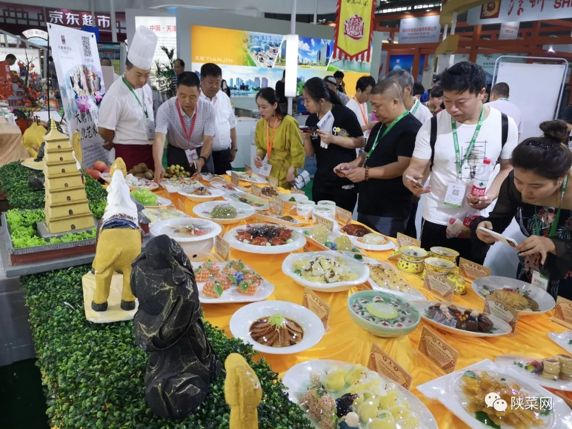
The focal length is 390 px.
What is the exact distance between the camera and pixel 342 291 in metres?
1.74

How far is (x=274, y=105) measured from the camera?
3.47 metres

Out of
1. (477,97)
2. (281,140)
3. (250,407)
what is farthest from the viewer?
(281,140)

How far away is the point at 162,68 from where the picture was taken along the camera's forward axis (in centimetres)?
938

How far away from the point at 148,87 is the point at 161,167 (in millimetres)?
829

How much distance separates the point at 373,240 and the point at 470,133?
0.80 m

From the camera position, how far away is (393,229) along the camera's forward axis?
274 cm

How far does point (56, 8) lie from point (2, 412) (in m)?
14.2

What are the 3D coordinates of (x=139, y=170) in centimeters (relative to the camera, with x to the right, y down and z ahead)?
(-122, -37, 321)

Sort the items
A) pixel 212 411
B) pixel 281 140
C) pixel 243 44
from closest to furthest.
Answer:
pixel 212 411
pixel 281 140
pixel 243 44

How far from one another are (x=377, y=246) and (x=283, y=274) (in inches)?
24.3

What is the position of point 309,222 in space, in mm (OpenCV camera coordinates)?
(154, 51, 2578)

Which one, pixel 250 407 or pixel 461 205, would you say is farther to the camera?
pixel 461 205

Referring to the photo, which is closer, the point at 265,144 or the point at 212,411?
the point at 212,411

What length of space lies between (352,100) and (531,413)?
17.0 feet

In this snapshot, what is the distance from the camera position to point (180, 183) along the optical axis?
10.00 feet

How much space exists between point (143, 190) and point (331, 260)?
1.45 meters

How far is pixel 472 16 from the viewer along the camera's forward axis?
7293 millimetres

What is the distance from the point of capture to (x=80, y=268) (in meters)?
1.63

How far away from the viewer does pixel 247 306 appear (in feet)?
4.84

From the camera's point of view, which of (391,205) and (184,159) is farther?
(184,159)

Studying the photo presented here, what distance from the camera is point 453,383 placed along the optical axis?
1.17m

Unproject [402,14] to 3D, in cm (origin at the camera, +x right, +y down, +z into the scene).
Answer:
(435, -750, 1446)
